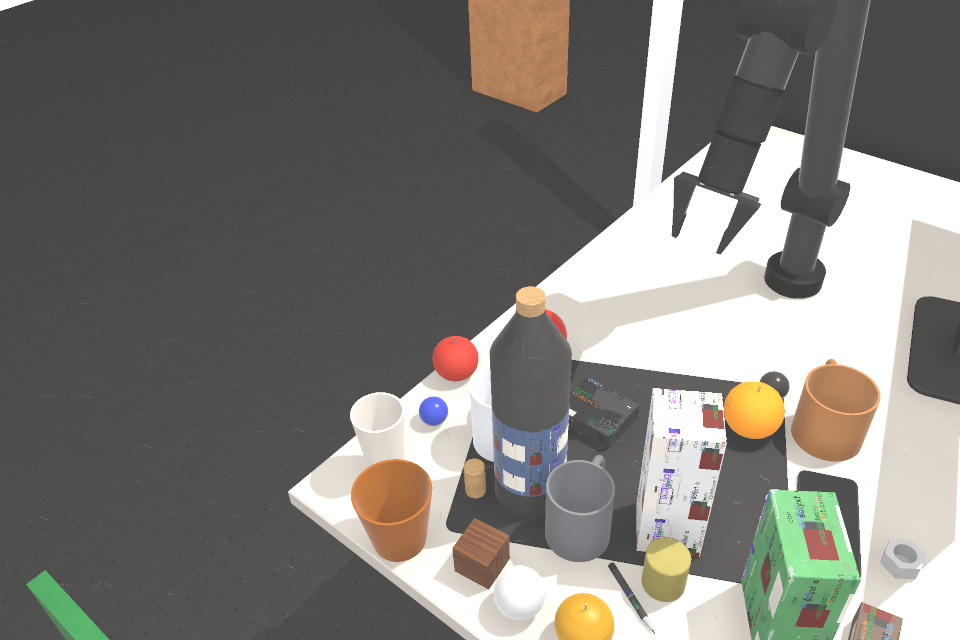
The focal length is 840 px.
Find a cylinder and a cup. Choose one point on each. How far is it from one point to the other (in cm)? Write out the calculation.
Cylinder: at (666, 569), depth ≈ 89.5 cm
Cup: at (376, 419), depth ≈ 106.1 cm
Gap in the image plane ≈ 35.9 cm
Depth gap = 106.1 − 89.5 = 16.6 cm
Total distance = √(gap in the image plane² + depth gap²) = √(35.9² + 16.6²) = 39.6 cm
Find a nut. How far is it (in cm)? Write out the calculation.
Position in the image: (906, 551)
Edges: (895, 577), (910, 540)
Apparent span = √((910 − 895)² + (577 − 540)²) = 40 px
Real span ≈ 4.7 cm
Depth = focal length × real span ÷ apparent span = 840 × 4.7 ÷ 40 = 98.7 cm
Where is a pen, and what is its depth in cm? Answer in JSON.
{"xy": [630, 595], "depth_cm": 92.6}
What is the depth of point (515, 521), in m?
1.01
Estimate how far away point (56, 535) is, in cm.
189.7
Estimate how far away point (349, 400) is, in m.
2.18
